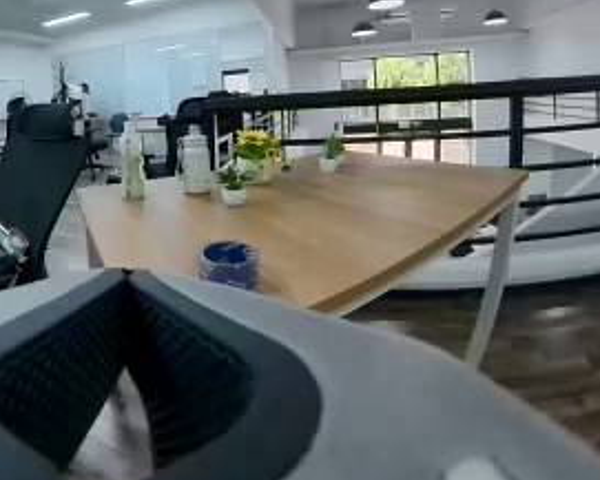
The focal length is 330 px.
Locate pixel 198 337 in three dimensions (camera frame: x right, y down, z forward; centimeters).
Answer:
(-2.4, 2.6, 8.9)

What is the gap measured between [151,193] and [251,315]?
0.919m

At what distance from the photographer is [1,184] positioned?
917 millimetres

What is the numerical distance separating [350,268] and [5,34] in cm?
679.0

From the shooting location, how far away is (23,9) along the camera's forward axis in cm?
355.0

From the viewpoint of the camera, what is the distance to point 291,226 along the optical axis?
0.737 m

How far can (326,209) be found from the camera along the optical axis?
842 mm

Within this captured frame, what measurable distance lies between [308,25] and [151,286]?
22.263 ft

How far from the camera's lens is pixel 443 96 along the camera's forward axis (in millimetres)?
1541

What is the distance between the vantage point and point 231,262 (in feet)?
1.830

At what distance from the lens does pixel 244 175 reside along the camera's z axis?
2.797 ft

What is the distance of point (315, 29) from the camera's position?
18.570 ft

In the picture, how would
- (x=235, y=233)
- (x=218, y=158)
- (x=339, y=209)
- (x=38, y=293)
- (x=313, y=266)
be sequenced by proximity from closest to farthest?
(x=38, y=293) < (x=313, y=266) < (x=235, y=233) < (x=339, y=209) < (x=218, y=158)

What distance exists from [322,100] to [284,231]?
1071 millimetres

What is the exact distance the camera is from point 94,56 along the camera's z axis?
4468mm

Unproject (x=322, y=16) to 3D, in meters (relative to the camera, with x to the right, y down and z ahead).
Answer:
(0.729, -3.956, 5.632)

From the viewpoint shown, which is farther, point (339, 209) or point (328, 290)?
point (339, 209)

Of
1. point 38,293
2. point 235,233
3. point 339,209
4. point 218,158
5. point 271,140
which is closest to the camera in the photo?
point 38,293

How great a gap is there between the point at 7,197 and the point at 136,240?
2.460ft

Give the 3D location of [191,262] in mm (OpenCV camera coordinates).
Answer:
(-174, 43, 565)

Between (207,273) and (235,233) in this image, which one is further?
(235,233)

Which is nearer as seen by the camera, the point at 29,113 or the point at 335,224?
the point at 335,224

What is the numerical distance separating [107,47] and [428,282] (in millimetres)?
5777
